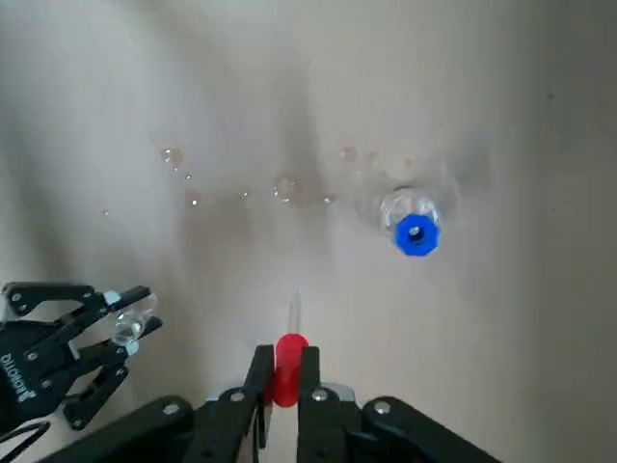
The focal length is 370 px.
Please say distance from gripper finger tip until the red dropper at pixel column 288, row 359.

0.9 centimetres.

